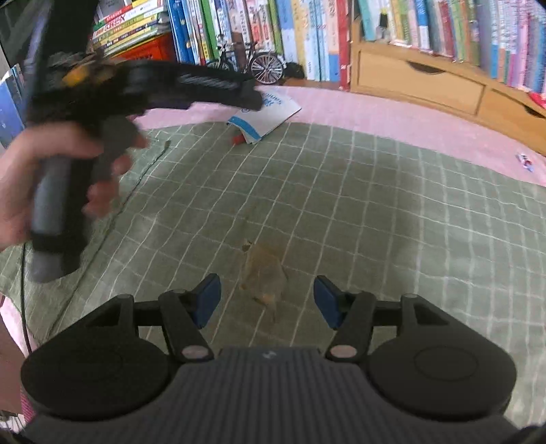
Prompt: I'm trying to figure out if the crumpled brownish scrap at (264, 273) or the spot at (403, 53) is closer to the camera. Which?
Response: the crumpled brownish scrap at (264, 273)

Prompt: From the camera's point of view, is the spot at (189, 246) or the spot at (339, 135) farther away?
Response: the spot at (339, 135)

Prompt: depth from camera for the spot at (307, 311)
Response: approx. 0.184 m

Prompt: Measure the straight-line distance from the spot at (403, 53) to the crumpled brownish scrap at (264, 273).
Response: approx. 0.400 m

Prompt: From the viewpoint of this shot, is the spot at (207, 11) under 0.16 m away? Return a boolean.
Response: false

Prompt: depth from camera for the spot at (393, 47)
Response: approx. 0.318 m

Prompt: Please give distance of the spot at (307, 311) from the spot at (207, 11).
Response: approx. 0.525 m

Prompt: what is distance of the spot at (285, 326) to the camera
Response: approx. 0.180 m

